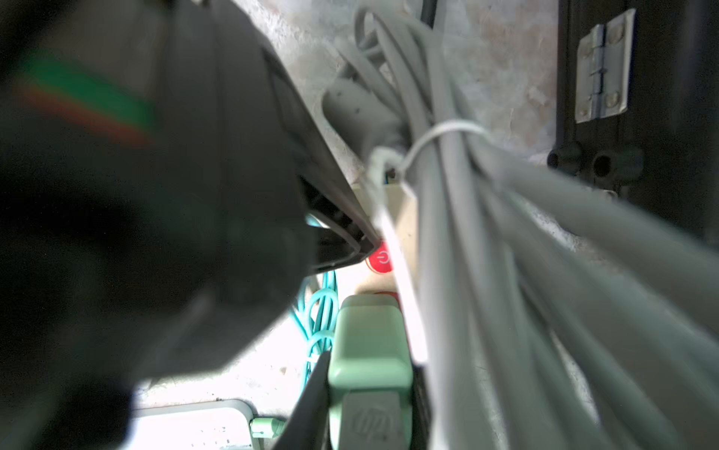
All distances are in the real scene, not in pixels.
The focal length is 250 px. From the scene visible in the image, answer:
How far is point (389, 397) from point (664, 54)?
13.8 cm

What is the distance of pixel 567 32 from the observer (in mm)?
125

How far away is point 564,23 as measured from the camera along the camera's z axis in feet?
0.416

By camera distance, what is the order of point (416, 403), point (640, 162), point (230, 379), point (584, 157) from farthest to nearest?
point (230, 379) > point (584, 157) > point (640, 162) > point (416, 403)

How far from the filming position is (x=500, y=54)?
134 millimetres

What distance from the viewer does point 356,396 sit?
2.82 inches

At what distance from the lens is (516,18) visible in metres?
0.131

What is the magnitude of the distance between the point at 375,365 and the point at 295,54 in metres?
0.142

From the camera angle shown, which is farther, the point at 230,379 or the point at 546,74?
the point at 230,379

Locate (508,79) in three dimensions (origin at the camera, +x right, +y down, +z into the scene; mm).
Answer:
(77, -72, 136)

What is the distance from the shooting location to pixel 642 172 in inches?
3.74

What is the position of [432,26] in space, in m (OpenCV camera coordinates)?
(0.034, -0.094, 0.130)

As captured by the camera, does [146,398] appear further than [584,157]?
Yes

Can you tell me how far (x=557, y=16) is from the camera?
13.1cm

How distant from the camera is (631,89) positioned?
3.78 inches

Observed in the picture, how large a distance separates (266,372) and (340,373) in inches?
4.66

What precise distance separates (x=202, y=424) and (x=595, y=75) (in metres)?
0.282

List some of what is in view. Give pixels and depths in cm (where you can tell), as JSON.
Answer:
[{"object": "green charger", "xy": [369, 351], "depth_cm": 7.9}, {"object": "power strip", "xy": [404, 209]}]
